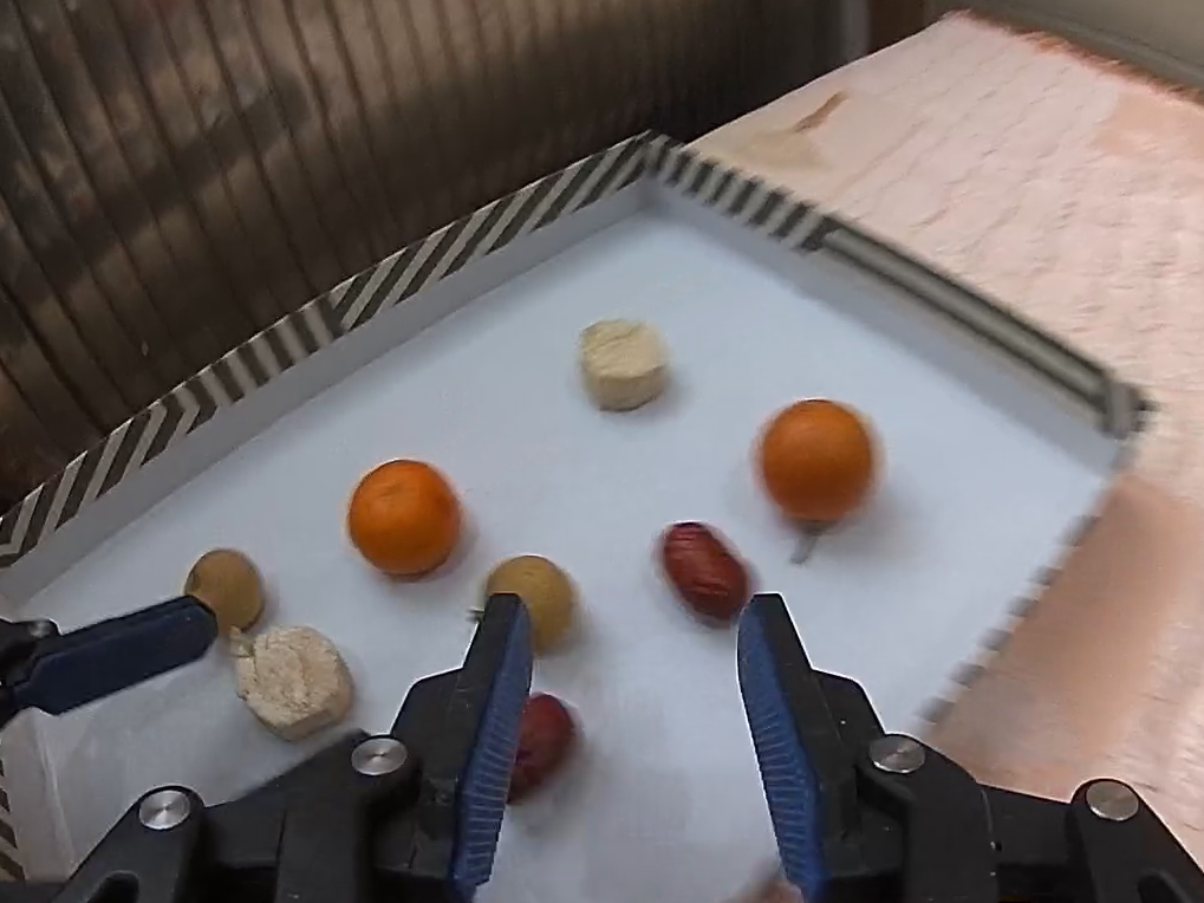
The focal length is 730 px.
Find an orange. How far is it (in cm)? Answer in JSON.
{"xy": [403, 513], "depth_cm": 18.3}
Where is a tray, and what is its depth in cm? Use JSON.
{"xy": [442, 358], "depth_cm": 26.0}
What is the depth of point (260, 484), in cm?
23.0
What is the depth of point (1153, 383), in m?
0.211
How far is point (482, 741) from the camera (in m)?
0.082
